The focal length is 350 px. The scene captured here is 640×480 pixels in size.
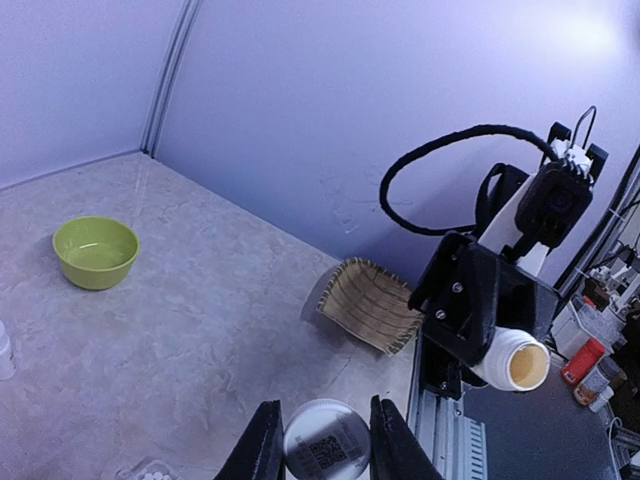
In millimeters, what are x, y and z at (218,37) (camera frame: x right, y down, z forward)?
(-228, -452, 676)

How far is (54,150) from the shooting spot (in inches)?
20.79

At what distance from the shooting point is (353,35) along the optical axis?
0.604 meters

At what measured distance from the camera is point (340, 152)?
697mm

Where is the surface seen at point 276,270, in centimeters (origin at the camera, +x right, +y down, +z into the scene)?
(-7.3, 4.9, 57.5)

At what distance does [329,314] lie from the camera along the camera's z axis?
0.486 metres

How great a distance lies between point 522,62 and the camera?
1.737ft

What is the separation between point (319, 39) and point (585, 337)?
88.4 centimetres

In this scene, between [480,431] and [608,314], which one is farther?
[608,314]

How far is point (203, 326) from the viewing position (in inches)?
15.99

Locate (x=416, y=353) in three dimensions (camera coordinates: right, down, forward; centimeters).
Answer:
(15.1, 17.9, 53.0)

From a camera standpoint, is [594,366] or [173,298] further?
[594,366]

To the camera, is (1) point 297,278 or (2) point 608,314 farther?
(2) point 608,314

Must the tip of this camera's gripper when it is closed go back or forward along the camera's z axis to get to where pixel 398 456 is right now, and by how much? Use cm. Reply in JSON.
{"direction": "back", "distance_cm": 3.0}

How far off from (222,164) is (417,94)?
45.4 centimetres

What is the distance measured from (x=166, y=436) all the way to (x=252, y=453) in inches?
10.77

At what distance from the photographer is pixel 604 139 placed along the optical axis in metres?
0.523

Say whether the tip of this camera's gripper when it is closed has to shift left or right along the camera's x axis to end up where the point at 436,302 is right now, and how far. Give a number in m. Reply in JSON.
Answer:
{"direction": "right", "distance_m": 0.072}

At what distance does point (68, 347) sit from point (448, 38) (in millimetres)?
746

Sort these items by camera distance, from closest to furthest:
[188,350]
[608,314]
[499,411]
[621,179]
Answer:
[188,350] < [499,411] < [621,179] < [608,314]

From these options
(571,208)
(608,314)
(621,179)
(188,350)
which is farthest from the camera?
(608,314)

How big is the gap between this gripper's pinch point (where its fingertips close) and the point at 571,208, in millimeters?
179

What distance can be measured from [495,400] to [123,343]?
21.28 inches

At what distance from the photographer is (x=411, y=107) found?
24.65 inches

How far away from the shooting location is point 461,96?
59.0 cm

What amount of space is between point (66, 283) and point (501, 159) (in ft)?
2.410

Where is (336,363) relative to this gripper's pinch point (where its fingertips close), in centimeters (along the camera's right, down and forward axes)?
(1.9, 11.0, 35.1)
